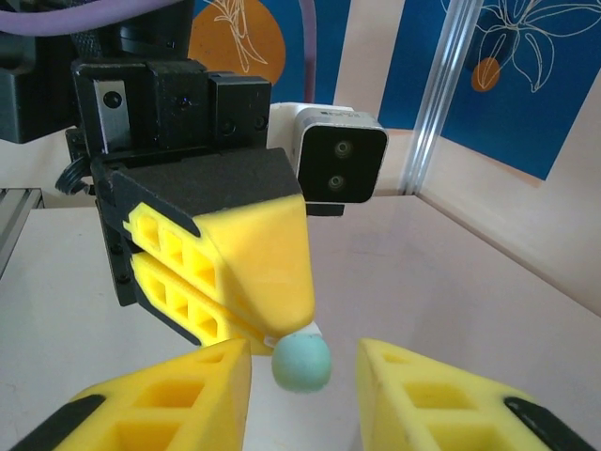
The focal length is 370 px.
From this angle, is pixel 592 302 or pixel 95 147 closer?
pixel 95 147

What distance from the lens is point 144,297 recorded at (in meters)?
0.136

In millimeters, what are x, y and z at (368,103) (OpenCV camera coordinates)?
(138, -241, 728)

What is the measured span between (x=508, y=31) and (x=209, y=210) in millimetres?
741

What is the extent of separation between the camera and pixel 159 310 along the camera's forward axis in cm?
13.0

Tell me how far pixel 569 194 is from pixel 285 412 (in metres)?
0.531

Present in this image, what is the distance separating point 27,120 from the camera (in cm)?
18.3

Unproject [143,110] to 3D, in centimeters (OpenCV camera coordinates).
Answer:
(-5.6, -4.2, 13.2)

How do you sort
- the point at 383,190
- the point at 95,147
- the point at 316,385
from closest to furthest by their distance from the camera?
the point at 316,385 → the point at 95,147 → the point at 383,190

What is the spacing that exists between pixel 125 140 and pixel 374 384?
116 millimetres

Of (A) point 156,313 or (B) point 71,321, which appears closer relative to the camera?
(A) point 156,313

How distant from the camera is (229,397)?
2.79 inches

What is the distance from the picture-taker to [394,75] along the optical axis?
2.359 ft

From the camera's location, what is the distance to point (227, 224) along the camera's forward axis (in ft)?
0.317

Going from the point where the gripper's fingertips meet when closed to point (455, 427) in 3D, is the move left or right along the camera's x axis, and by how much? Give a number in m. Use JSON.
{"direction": "right", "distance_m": 0.024}

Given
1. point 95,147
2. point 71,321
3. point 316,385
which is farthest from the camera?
point 71,321

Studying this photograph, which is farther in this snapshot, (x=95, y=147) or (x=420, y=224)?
(x=420, y=224)

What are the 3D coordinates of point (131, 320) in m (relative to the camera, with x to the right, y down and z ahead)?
(-0.167, 0.095, 0.367)

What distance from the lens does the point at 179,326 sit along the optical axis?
0.406ft

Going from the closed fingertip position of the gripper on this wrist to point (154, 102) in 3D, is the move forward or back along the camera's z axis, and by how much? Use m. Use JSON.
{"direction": "forward", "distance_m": 0.033}

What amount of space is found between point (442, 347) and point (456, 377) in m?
0.367

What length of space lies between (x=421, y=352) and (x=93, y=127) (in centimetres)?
36.8

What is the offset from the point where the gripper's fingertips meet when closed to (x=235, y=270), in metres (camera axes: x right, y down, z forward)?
(-0.018, -0.022, 0.001)

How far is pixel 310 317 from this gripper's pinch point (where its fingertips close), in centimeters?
1.1

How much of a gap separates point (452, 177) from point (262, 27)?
0.469 metres

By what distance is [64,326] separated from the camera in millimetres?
348

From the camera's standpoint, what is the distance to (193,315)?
0.375 ft
